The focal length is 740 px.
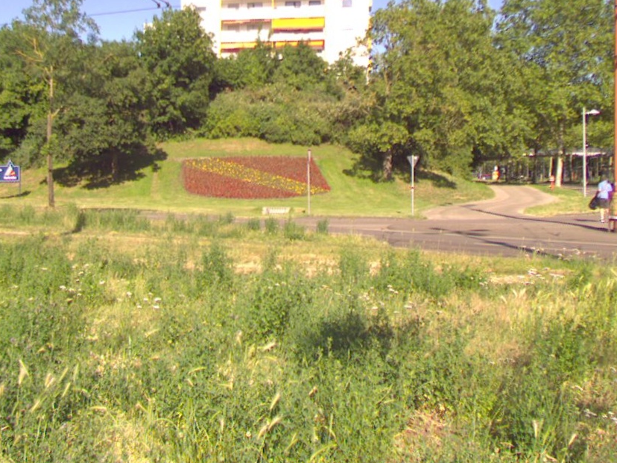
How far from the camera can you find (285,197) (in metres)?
42.9

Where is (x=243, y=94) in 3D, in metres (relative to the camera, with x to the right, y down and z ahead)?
(-5.12, -10.46, 57.56)

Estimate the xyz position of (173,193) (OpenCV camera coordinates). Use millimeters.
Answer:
(-8230, -2244, 44443)

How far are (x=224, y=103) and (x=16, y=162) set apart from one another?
53.1ft

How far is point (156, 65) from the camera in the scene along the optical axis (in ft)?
168

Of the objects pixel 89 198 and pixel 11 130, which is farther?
pixel 11 130

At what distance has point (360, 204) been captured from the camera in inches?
1698

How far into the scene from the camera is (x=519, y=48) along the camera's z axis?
72.6 metres

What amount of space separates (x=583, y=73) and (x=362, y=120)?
90.9 ft

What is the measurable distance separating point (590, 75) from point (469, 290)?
66648 mm

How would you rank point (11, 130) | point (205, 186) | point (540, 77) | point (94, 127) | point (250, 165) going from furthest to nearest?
point (540, 77) > point (11, 130) > point (250, 165) > point (205, 186) > point (94, 127)

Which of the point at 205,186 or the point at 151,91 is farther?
the point at 151,91

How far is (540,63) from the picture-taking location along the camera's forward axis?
80832 millimetres

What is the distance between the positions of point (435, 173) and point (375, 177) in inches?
413

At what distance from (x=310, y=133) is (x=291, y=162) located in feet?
12.0

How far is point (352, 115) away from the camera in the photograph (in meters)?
54.1

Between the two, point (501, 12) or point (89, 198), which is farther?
point (501, 12)

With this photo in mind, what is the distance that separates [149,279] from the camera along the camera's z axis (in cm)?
1012

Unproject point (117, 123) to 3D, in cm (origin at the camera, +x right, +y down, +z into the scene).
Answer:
(-1123, -614, 4236)

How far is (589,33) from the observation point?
7091cm

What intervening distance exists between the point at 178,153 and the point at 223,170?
5.03 m

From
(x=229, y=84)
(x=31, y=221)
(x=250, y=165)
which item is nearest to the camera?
(x=31, y=221)

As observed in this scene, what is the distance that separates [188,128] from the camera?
53.6m
